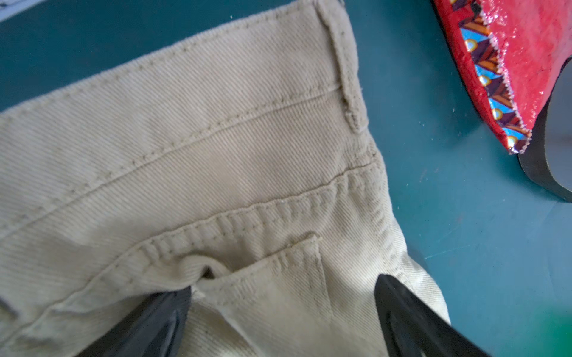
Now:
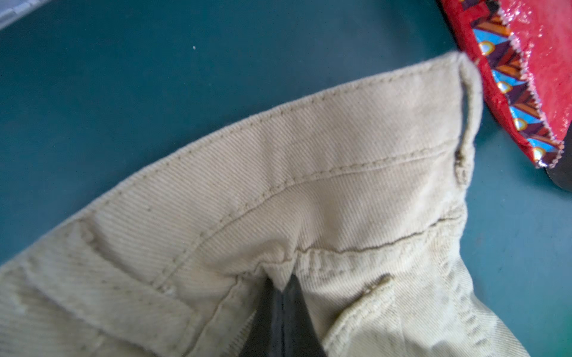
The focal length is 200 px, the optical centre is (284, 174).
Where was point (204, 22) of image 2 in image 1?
out of view
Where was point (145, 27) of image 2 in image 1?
out of view
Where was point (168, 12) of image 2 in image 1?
out of view
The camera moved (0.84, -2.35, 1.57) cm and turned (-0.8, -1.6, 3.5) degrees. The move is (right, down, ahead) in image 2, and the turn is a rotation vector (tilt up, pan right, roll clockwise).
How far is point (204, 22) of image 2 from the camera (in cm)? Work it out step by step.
In image 1: out of view, so can't triangulate
Depth by eye ≈ 8.6 cm
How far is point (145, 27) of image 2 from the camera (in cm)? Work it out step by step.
In image 1: out of view, so can't triangulate
Depth by eye ≈ 7.9 cm
